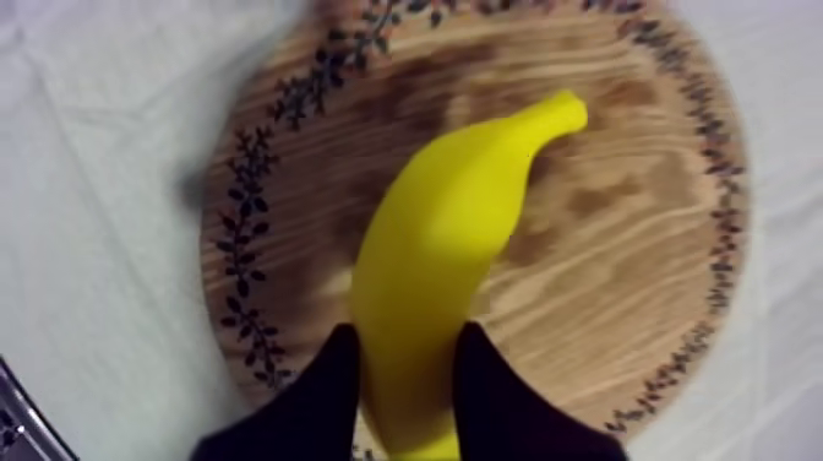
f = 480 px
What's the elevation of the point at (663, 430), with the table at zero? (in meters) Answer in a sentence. The point at (663, 430) is 0.000 m above the table.
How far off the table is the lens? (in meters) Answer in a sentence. The lens's height over the table is 0.207 m.
